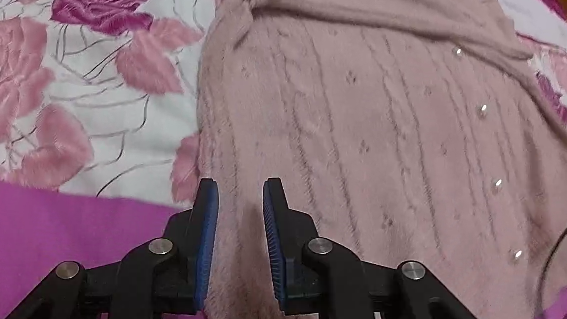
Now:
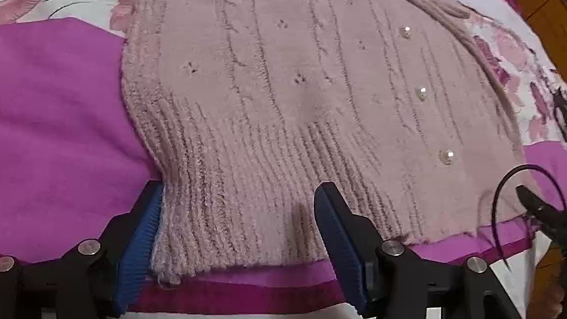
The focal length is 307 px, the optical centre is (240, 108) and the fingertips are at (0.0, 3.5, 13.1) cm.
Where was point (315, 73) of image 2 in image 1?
[401, 207]
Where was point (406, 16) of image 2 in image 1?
[479, 84]
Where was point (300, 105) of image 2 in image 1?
[386, 256]
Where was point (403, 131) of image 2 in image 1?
[479, 242]
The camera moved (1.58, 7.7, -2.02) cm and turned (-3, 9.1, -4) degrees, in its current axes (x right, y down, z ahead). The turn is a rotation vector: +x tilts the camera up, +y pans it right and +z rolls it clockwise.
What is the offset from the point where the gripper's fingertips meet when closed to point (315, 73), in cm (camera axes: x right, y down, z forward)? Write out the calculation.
In image 1: (401, 207)
Lens distortion: too large to triangulate
Depth by eye ≈ 19.3 cm
Right of the camera = (x - centre x) * depth / focal length = (315 - 240) * 19.3 / 307 = 4.7 cm
Down from the camera = (y - centre y) * depth / focal length = (73 - 108) * 19.3 / 307 = -2.2 cm
Offset = (right, down, depth) - fingertips = (4.7, -2.2, 19.3) - (0.0, 3.5, 13.1) = (4.7, -5.7, 6.2) cm
Between the fingers? no
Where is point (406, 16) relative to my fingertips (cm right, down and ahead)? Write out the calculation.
In image 1: (479, 84)
Lens distortion: too large to triangulate
Depth by eye ≈ 28.1 cm
Right of the camera ≈ 17.6 cm
Down from the camera ≈ -9.8 cm
Offset = (right, down, depth) - fingertips = (17.6, -9.8, 28.1) - (0.0, 3.5, 13.1) = (17.6, -13.3, 15.0) cm
Between the fingers? no
